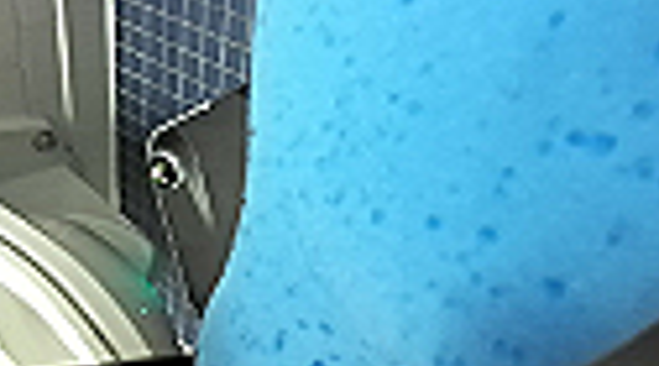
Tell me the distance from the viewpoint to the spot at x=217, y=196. roughly 56.1 cm
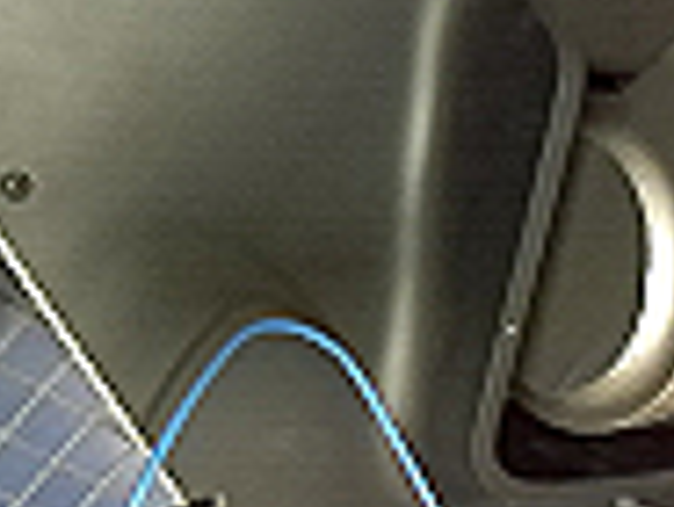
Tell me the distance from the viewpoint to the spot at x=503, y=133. roughly 23.5 cm
